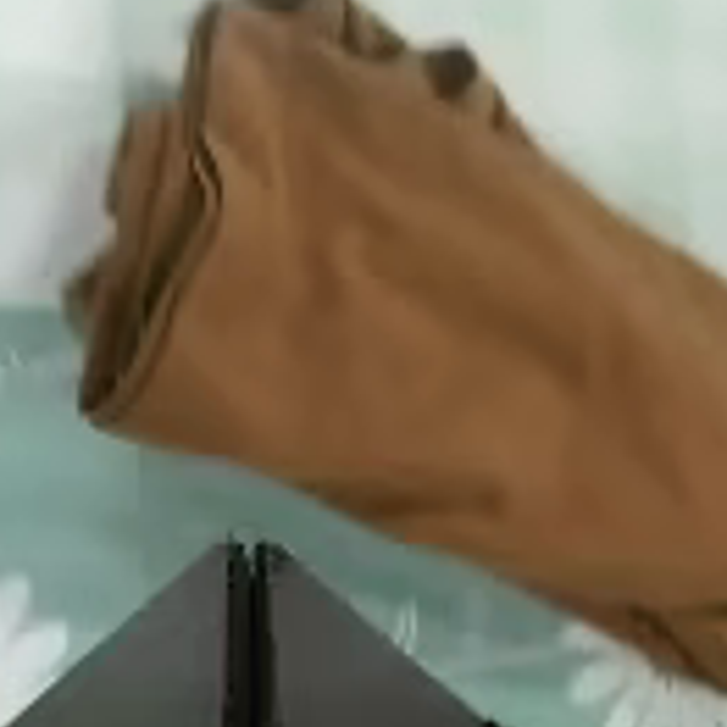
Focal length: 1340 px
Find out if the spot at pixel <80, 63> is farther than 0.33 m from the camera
Yes.

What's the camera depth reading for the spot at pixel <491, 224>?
0.441 m.

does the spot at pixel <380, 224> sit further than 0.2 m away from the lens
Yes.

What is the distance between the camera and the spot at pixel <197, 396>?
0.394 m.

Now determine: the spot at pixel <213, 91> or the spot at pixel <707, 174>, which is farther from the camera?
The spot at pixel <707, 174>.

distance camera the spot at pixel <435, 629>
0.465 m.

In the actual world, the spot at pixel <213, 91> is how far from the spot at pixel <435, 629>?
0.198 m.

